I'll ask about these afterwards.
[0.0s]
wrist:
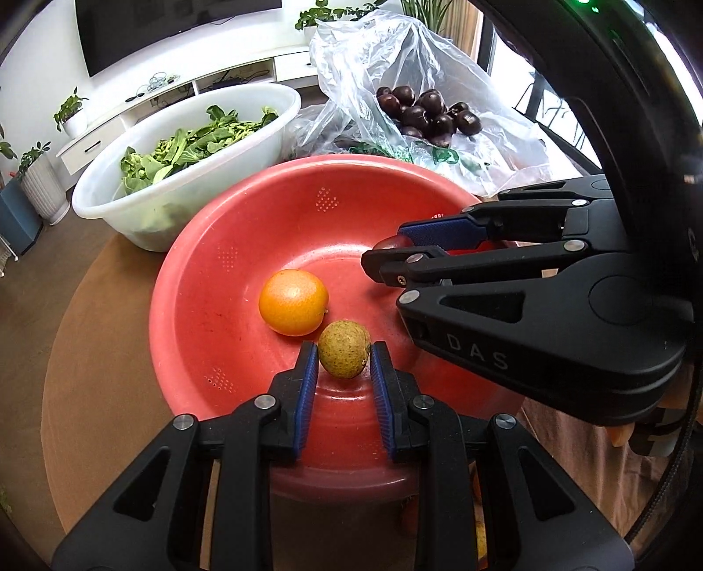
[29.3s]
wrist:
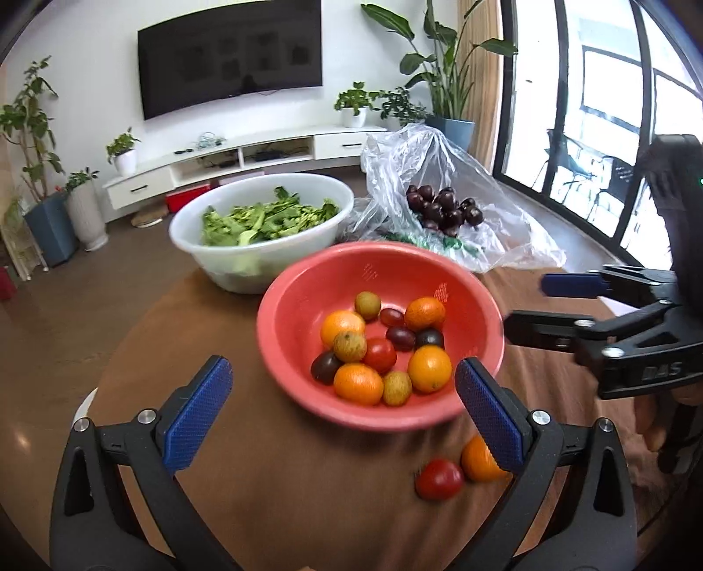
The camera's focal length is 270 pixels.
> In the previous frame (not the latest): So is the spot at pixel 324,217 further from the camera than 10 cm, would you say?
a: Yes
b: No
a
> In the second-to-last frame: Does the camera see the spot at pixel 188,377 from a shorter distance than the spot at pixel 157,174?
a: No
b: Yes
b
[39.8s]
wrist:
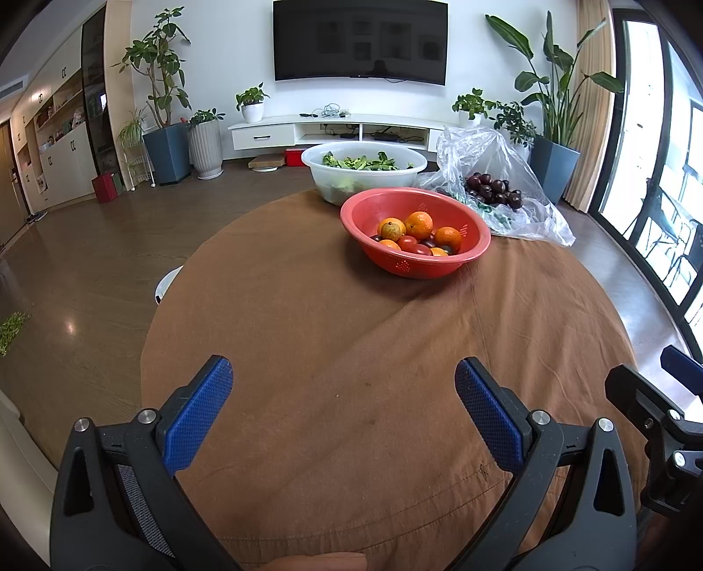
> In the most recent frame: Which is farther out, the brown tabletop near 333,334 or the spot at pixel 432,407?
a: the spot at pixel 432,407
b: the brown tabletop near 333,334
b
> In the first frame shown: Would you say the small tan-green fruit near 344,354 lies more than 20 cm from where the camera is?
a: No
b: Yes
a
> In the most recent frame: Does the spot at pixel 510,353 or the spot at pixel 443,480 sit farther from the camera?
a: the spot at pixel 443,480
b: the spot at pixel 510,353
b
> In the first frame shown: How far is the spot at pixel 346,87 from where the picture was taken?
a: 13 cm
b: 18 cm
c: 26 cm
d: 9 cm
b
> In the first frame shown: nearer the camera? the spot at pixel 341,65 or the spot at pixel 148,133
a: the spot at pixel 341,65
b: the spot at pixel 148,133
a
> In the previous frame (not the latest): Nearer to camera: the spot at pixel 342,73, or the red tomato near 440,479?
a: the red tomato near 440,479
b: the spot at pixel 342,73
a
